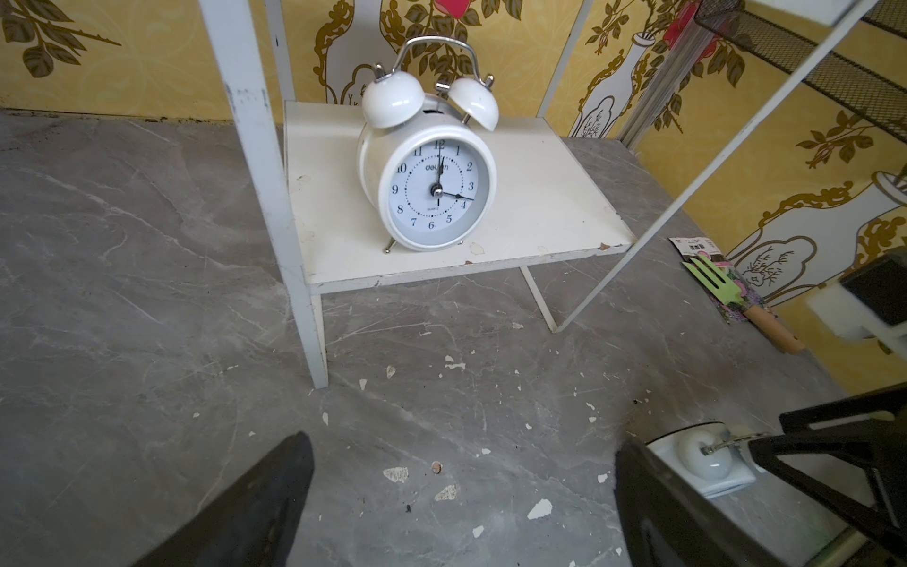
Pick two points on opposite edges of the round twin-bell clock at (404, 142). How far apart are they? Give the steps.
True size ≈ 7.5 cm
Opposite edges: (358, 141), (486, 144)
Size in the image = √((486 - 358)² + (144 - 141)²) = 128 px
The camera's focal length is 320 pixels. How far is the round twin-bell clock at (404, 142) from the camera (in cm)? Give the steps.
Distance from the camera = focal length · true size / size in the image = 320 · 7.5 / 128 = 18.8 cm
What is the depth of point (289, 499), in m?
0.085
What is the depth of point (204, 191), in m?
0.412
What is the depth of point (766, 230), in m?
0.603
